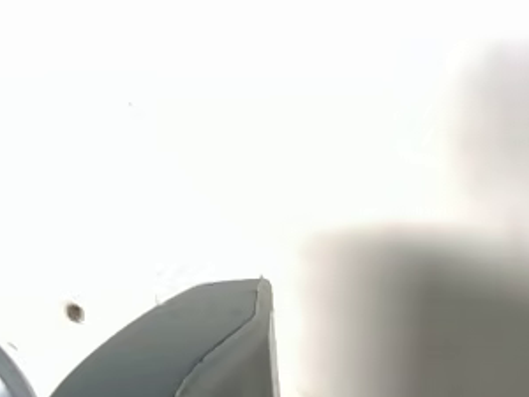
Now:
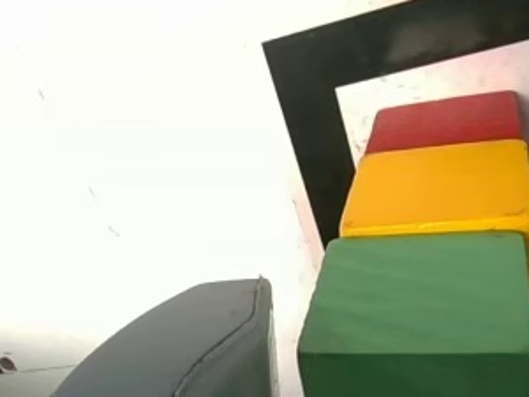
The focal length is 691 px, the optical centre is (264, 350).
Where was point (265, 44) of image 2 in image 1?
out of view
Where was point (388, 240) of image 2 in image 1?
out of view
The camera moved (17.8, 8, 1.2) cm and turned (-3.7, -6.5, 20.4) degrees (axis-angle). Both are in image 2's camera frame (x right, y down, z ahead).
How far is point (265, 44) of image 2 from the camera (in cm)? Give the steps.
Same point in image 1: out of view, so can't triangulate
Estimated depth: about 20.5 cm
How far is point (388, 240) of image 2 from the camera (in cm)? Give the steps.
Same point in image 1: out of view, so can't triangulate
Estimated depth: about 13.9 cm
